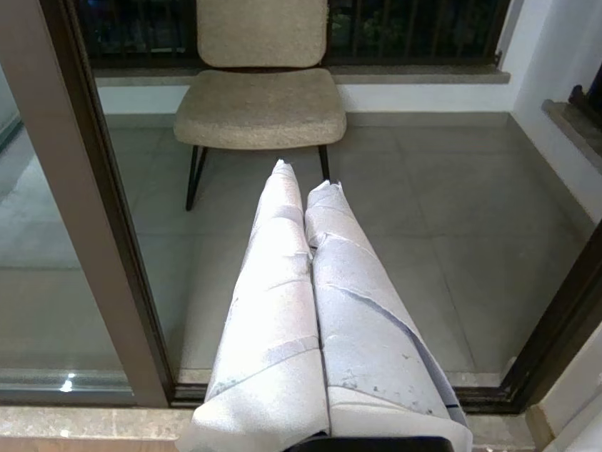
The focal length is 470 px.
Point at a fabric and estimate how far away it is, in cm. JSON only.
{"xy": [260, 9], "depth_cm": 180.0}
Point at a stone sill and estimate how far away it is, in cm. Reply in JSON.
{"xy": [349, 74], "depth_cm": 210.6}
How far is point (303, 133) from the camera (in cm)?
157.5
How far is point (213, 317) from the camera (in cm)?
148.0
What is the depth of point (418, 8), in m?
1.98
